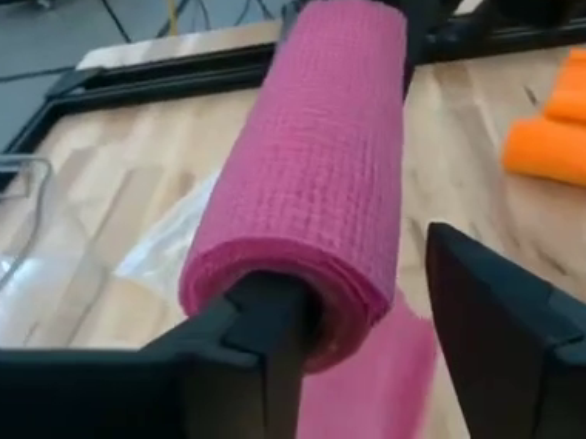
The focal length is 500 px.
Need the left-right offset of the pink roll at column 303, row 210 wrt the fingertips. -> left 1.4 cm
